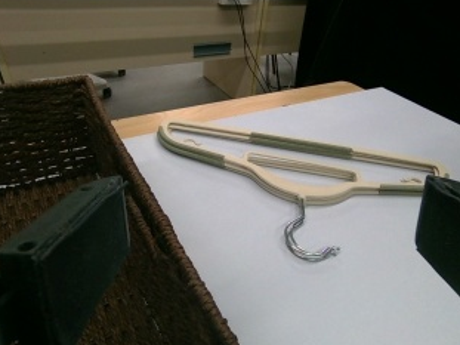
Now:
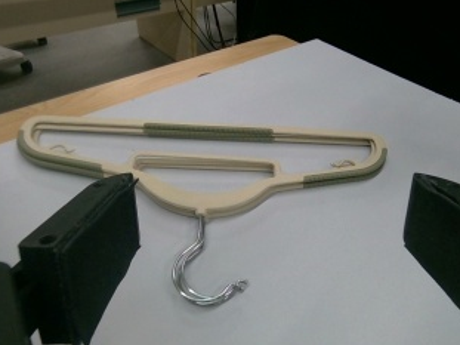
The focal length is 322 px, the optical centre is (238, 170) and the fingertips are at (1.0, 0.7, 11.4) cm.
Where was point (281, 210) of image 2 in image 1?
[362, 207]
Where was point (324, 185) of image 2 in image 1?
[396, 195]
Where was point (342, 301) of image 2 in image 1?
[414, 273]
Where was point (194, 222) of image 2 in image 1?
[295, 206]
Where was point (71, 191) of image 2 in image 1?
[201, 173]
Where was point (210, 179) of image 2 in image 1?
[305, 178]
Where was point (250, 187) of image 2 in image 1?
[338, 186]
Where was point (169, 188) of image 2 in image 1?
[276, 178]
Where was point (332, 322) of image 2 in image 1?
[407, 285]
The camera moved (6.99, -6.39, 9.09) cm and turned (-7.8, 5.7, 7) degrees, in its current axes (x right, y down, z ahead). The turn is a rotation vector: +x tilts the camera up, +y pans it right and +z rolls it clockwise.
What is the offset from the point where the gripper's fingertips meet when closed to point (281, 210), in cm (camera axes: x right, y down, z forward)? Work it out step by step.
Match in image 1: (362, 207)
Lens distortion: small
With the camera's turn undone = (362, 207) rotated by (7.8, -5.7, -7) degrees = (327, 150)
Shift in y = 150 - 210 = -60 px
Pixels from centre = 150 - 170 = -20 px
Depth = (focal length · move down - pixels from centre · move ahead) / shift = (322 · (-6.39) - (-20) · 9.09) / (-60) = (-2057.58 - (-181.8)) / (-60) = -1875.78 / (-60) = 31.3 cm
Right of the camera = (x - centre x) · depth / focal length = (281 - 238) · 31.3 / 322 = 4.2 cm
Down from the camera = (y - centre y) · depth / focal length = (210 - 170) · 31.3 / 322 = 3.9 cm
Offset = (right, down, depth) - fingertips = (4.2, 3.9, 31.3) - (1.0, 0.7, 11.4) = (3.2, 3.2, 19.9) cm
Between the fingers? no
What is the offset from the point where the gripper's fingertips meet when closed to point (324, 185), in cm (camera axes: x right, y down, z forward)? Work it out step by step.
Match in image 1: (396, 195)
Lens distortion: small
With the camera's turn undone = (396, 195) rotated by (7.8, -5.7, -7) degrees = (358, 134)
Shift in y = 134 - 185 = -51 px
Pixels from centre = 134 - 170 = -36 px
Depth = (focal length · move down - pixels from centre · move ahead) / shift = (322 · (-6.39) - (-36) · 9.09) / (-51) = (-2057.58 - (-327.24)) / (-51) = -1730.34 / (-51) = 33.9 cm
Right of the camera = (x - centre x) · depth / focal length = (324 - 238) · 33.9 / 322 = 9.1 cm
Down from the camera = (y - centre y) · depth / focal length = (185 - 170) · 33.9 / 322 = 1.6 cm
Offset = (right, down, depth) - fingertips = (9.1, 1.6, 33.9) - (1.0, 0.7, 11.4) = (8.1, 0.9, 22.5) cm
Between the fingers? no
